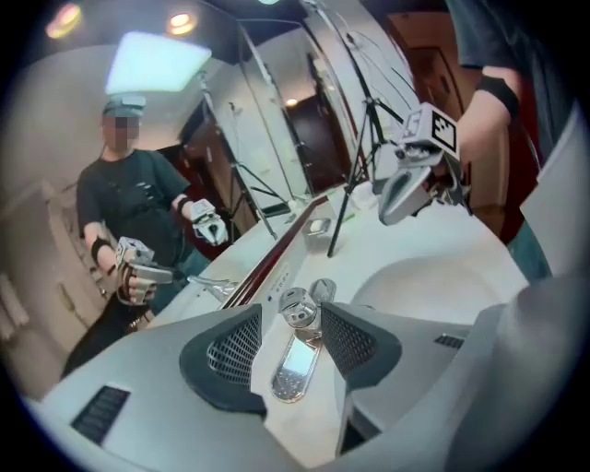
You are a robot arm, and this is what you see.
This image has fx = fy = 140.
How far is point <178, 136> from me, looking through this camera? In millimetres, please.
It's roughly 1151 millimetres from the lens.
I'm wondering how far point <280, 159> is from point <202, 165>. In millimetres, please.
roughly 1155 millimetres
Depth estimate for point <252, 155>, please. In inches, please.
33.8 inches, roughly.
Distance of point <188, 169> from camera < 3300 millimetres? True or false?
true
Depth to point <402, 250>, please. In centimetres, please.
Its depth is about 32.8 centimetres.
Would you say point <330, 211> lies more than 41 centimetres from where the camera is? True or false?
true
